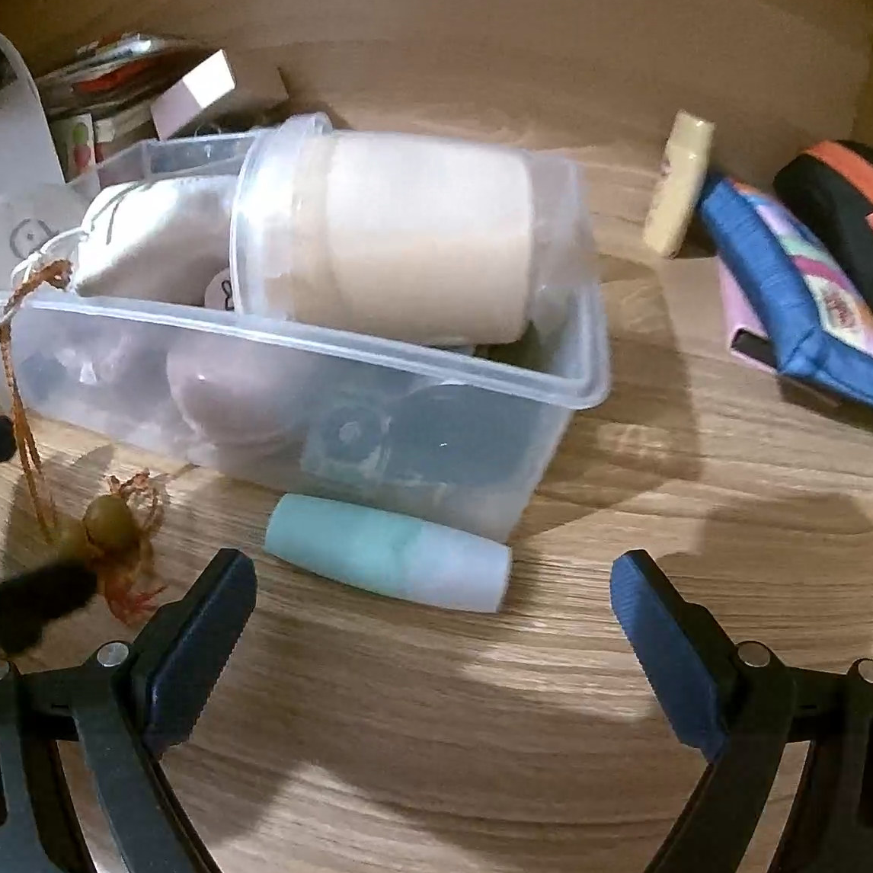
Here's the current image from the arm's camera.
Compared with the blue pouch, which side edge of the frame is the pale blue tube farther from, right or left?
right
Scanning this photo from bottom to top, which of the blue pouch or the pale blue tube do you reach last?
the blue pouch
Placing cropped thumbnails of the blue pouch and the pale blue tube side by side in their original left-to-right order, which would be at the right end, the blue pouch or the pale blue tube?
the blue pouch
